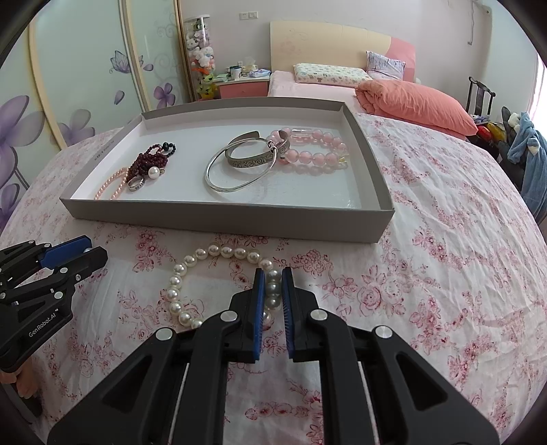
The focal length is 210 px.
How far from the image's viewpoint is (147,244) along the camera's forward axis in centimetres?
14.6

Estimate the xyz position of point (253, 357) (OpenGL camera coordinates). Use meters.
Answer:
(-0.007, -0.047, -0.063)

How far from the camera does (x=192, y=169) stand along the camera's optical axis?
0.662 feet

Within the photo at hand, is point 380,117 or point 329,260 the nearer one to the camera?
point 329,260

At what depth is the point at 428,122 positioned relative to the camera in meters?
0.778

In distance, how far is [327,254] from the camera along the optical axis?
13.7 cm

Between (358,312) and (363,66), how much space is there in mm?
2230

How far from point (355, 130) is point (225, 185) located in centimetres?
14.7

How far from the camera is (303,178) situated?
186 millimetres

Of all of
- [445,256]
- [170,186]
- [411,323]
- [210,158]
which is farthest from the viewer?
[210,158]

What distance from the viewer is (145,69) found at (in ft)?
3.387

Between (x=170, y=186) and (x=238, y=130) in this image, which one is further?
(x=238, y=130)

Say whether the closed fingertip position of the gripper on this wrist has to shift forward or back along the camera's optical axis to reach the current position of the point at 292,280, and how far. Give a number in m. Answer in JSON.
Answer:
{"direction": "back", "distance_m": 0.026}

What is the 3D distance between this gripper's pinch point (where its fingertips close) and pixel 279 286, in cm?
1.0

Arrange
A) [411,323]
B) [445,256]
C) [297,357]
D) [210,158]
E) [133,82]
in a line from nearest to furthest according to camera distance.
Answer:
[297,357], [411,323], [445,256], [210,158], [133,82]

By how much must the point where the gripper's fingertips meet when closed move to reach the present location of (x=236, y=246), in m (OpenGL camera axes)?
(-0.026, 0.020, -0.015)

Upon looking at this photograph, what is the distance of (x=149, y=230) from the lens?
155 millimetres

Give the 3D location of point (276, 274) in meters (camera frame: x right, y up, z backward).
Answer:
(0.002, -0.032, -0.127)

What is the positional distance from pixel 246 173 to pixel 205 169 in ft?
0.132

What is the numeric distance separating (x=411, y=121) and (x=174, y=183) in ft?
3.684

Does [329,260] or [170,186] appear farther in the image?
[170,186]

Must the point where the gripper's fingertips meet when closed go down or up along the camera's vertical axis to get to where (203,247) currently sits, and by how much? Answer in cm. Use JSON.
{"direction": "up", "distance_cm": 1.9}

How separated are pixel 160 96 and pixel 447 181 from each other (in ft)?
6.214

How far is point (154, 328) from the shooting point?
0.105 meters

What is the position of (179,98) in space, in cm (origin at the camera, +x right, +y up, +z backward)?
(-90.5, 120.3, -165.1)

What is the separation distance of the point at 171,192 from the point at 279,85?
1.537 meters

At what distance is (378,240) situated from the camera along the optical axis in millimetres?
142
